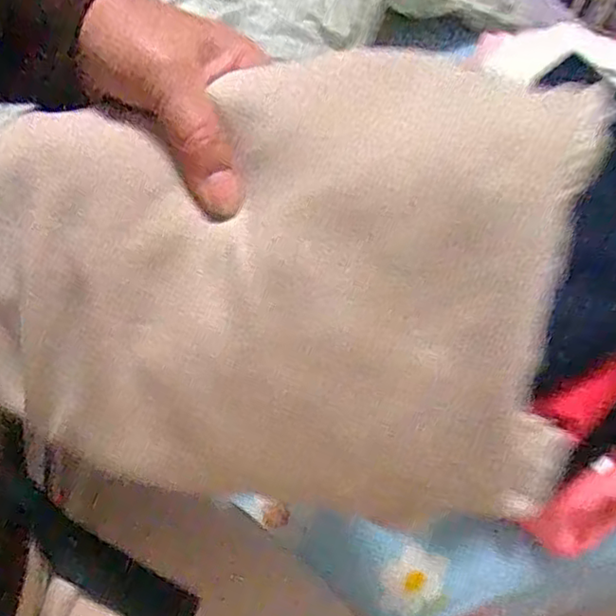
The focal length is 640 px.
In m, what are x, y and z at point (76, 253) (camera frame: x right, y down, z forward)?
(-0.106, -0.025, 0.288)

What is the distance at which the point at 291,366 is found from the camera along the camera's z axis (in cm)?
26.8

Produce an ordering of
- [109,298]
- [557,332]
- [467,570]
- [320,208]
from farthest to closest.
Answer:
[467,570]
[557,332]
[109,298]
[320,208]

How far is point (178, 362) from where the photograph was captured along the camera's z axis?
277 millimetres

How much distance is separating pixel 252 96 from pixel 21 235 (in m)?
0.123

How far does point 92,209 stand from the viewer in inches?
11.37

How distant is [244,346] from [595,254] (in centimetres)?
32.4

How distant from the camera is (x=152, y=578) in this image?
14.80 inches

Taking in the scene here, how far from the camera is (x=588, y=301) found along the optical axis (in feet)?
1.639

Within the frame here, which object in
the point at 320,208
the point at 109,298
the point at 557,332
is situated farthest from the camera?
the point at 557,332

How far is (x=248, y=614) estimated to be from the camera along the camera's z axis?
40.3cm

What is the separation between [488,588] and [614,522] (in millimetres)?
116

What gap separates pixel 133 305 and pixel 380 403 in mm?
115

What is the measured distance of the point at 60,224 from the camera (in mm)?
292

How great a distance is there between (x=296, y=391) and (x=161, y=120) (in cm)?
12.9

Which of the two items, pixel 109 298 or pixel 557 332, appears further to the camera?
pixel 557 332

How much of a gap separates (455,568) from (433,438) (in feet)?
1.060

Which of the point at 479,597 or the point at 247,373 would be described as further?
the point at 479,597

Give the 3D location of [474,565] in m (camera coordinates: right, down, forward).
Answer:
(0.138, 0.216, 0.534)

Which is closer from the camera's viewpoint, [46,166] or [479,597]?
[46,166]

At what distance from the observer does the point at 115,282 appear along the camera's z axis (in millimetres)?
282

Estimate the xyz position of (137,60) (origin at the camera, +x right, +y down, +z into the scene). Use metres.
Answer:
(-0.074, -0.103, 0.283)

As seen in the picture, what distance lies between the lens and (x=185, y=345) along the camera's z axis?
275mm
